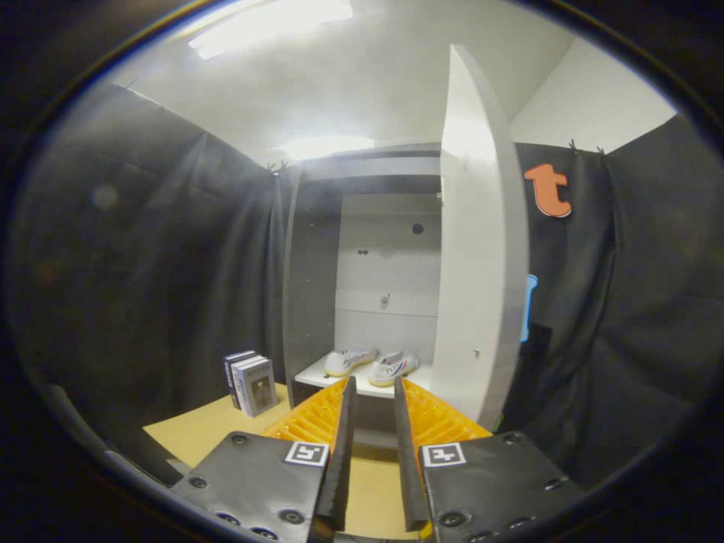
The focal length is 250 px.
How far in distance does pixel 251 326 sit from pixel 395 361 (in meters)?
0.89

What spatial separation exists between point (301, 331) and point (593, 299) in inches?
43.74

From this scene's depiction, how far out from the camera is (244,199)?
45.99 inches

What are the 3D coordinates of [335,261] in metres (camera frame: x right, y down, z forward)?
(-0.088, -0.039, 0.824)

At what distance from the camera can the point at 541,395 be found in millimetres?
746

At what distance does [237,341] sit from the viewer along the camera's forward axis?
109.8cm

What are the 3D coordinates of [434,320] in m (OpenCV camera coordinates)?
(0.226, 0.177, 0.735)

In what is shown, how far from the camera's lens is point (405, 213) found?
79.8cm

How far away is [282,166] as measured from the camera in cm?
142.2

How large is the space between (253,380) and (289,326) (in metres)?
0.41

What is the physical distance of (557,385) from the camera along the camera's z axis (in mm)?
715

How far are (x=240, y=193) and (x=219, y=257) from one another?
40.5cm

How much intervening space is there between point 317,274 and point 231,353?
76.4 cm

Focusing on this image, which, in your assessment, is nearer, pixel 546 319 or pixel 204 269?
pixel 546 319

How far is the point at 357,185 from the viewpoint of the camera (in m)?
0.70

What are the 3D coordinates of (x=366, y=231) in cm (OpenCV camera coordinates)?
(1.5, -15.4, 82.7)

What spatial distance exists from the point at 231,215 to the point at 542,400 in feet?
5.87

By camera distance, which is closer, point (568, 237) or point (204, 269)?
point (568, 237)

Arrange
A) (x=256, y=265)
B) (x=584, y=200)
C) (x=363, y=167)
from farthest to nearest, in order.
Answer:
(x=256, y=265), (x=584, y=200), (x=363, y=167)

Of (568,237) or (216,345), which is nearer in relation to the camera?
(568,237)

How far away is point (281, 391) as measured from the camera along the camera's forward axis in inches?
37.90

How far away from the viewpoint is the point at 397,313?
77.1cm

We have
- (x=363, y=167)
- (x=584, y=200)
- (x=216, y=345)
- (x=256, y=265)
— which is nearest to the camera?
(x=363, y=167)
